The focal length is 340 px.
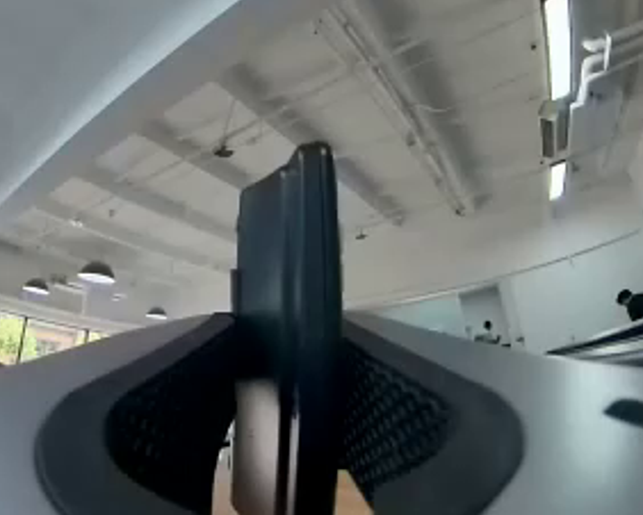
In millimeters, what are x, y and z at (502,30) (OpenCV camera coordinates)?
(1674, -1846, 2456)

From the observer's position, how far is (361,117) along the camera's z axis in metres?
3.712

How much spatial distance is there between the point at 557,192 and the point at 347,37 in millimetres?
4100

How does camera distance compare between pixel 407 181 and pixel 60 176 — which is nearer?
pixel 60 176

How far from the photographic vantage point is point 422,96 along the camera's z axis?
3.228 metres

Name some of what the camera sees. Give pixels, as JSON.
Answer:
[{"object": "calculator", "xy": [290, 347]}]

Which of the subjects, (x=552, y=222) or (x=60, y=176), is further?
(x=552, y=222)

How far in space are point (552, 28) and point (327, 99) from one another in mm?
2197

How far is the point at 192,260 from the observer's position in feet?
23.337

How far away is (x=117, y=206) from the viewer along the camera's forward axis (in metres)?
5.175

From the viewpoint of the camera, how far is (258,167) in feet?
15.422

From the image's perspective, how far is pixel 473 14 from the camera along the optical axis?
2291mm

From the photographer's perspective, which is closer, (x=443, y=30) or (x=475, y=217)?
(x=443, y=30)

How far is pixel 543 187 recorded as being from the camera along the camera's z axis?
18.343ft

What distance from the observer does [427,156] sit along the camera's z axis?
13.429 ft

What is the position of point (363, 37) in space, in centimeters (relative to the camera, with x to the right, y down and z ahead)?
(37.8, -166.7, 231.6)

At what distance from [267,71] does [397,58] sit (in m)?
1.227

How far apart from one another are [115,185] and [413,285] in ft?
17.751
